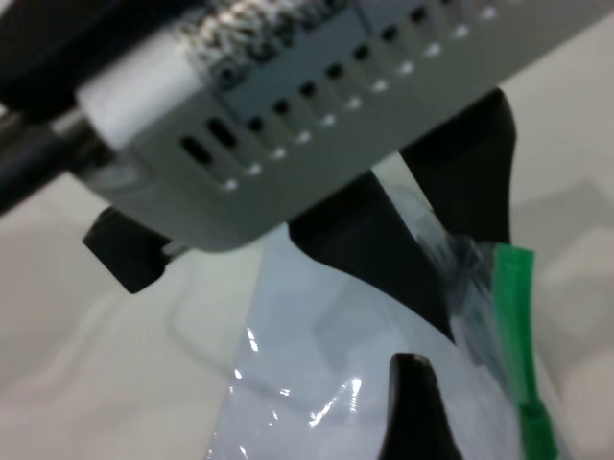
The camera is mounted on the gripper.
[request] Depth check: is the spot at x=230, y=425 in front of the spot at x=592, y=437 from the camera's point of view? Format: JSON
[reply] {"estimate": false}
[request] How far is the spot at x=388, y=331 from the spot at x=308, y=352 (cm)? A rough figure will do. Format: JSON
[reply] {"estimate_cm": 4}
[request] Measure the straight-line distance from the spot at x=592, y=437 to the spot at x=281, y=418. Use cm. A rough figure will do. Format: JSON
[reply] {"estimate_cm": 14}
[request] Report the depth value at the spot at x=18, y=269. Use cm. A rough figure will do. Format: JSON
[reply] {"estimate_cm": 41}
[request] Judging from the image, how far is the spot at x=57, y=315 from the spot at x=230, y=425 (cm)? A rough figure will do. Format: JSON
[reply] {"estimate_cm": 15}
